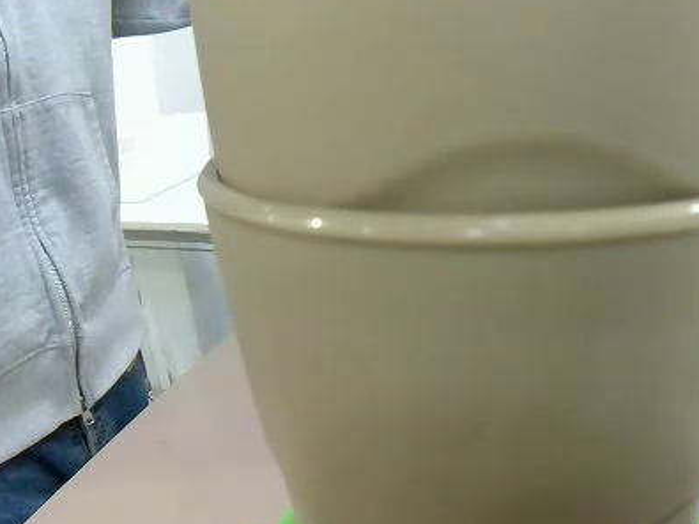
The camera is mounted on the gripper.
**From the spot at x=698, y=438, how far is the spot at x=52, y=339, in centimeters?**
Around 51.5 cm.

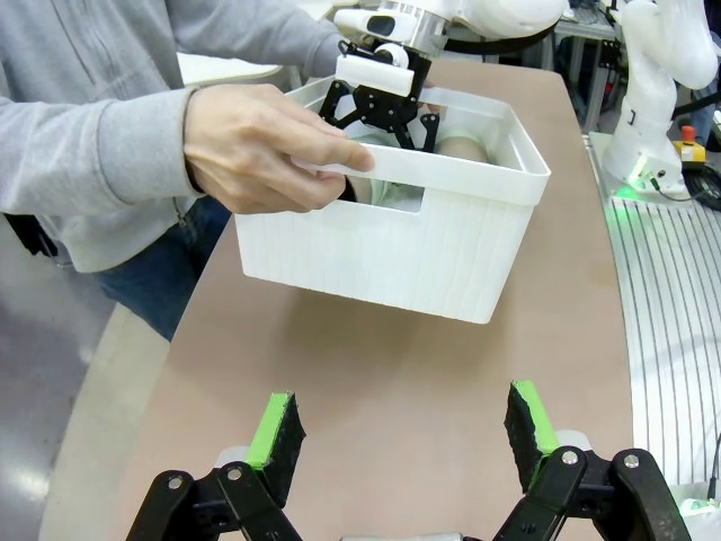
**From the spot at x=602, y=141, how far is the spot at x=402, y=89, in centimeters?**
Around 80.0 cm.

